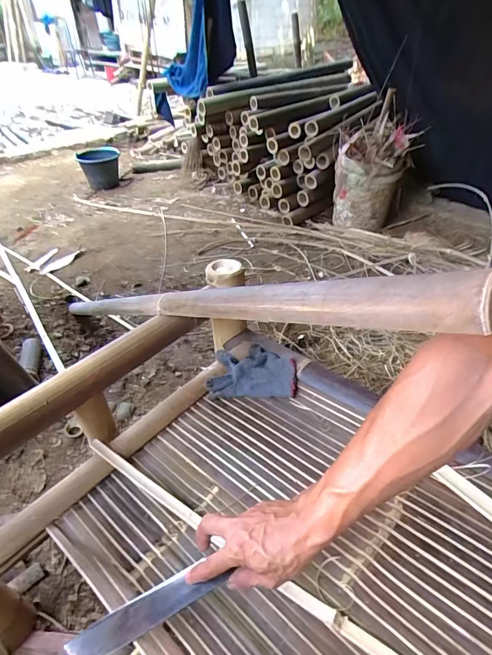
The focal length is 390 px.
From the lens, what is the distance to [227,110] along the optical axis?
207.4 centimetres

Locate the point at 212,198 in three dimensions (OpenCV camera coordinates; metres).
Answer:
(-0.200, -0.772, 2.346)

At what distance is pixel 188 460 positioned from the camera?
0.64 m

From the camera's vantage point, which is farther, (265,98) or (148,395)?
(265,98)

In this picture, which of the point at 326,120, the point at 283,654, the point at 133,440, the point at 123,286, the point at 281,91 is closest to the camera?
the point at 283,654

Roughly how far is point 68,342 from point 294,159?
4.482ft

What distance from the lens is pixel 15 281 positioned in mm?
1633

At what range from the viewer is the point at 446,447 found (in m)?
0.33

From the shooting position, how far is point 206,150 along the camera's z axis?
2.63 m

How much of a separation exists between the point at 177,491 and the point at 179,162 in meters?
2.57

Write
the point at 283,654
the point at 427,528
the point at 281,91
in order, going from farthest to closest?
the point at 281,91, the point at 427,528, the point at 283,654

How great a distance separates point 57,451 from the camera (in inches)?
40.24

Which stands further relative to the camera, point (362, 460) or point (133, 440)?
point (133, 440)

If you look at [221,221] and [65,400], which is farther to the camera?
[221,221]

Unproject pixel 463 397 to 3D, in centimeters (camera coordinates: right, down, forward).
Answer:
(17.6, 5.7, 31.9)

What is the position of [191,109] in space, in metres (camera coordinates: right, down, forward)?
(-0.343, -1.367, 2.465)

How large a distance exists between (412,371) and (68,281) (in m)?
1.63

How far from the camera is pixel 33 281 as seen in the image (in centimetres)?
164.2

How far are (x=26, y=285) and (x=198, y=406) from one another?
1241 mm

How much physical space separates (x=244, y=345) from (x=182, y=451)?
10.82 inches

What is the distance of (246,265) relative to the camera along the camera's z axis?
174.4 centimetres

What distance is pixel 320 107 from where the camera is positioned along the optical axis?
6.796ft

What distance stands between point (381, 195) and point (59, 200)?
180.3cm
